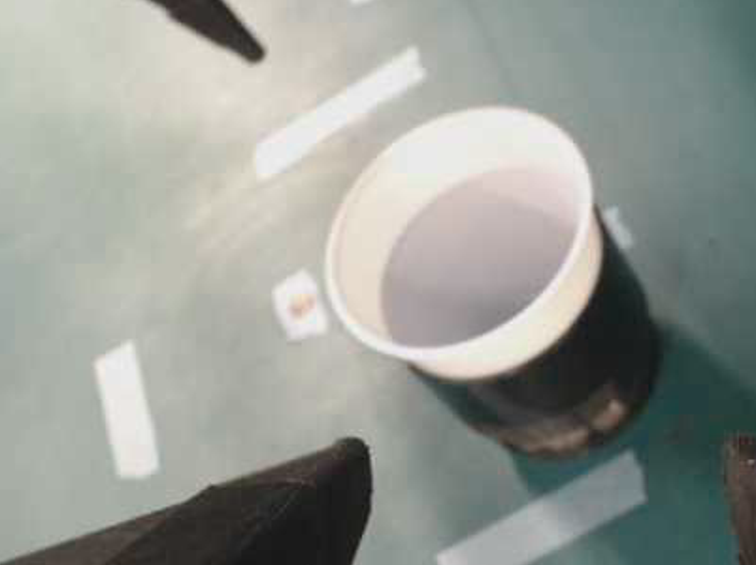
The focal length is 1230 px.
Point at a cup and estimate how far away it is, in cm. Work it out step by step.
Pixel: (476, 268)
Edge pixels: (414, 130), (556, 456)
Size in the image = √((556 - 414)² + (456 - 130)²) = 356 px
Physical size ≈ 10.5 cm
Distance = focal length · physical size / size in the image = 1230 · 10.5 / 356 = 36.3 cm
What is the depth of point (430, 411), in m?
0.412
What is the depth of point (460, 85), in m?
0.466
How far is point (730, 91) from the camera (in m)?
0.416
